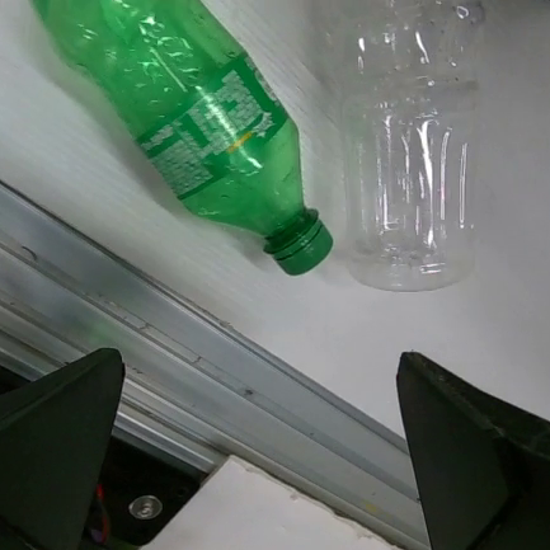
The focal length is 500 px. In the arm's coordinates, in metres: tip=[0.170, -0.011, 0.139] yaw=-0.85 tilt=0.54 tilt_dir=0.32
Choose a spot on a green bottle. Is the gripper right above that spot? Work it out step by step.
Green bottle: pixel (187, 90)
Where the gripper would land: (210, 243)
Offset right in the image ≈ -0.011 m
Offset up in the image ≈ 0.076 m
Image right, in the arm's axes = (cos(yaw), sin(yaw)) = (cos(-0.85), sin(-0.85)) = (0.660, -0.751)
Image up, in the arm's axes = (-sin(yaw), cos(yaw)) = (0.751, 0.660)
Move = offset right * image right + offset up * image up = -0.011 * (0.660, -0.751) + 0.076 * (0.751, 0.660) = (0.050, 0.058) m
Target = tip + move = (0.170, -0.011) + (0.050, 0.058) = (0.220, 0.047) m
Length of the move = sqrt(0.050^2 + 0.058^2) = 0.077 m
Lined up (within 0.02 m)? 0.077 >= 0.02, so no
